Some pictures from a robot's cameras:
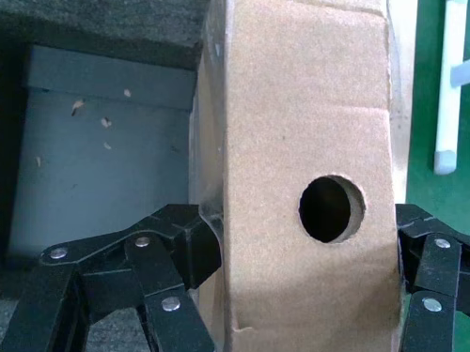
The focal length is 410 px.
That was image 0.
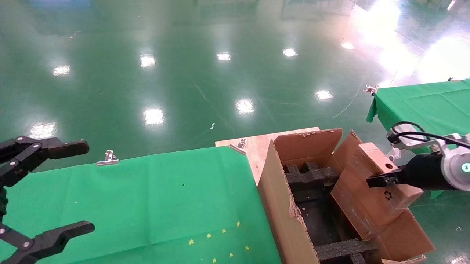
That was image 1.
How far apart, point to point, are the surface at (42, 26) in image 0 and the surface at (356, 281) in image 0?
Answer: 0.336 m.
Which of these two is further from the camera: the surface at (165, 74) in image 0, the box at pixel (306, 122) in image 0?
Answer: The surface at (165, 74) in image 0.
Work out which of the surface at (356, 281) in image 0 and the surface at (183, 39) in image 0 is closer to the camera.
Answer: The surface at (356, 281) in image 0.
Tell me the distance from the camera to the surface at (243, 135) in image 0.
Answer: 0.110 m.
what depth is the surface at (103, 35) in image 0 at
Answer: 0.344 m.
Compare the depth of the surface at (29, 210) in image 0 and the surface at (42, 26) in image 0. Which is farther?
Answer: The surface at (29, 210) in image 0.
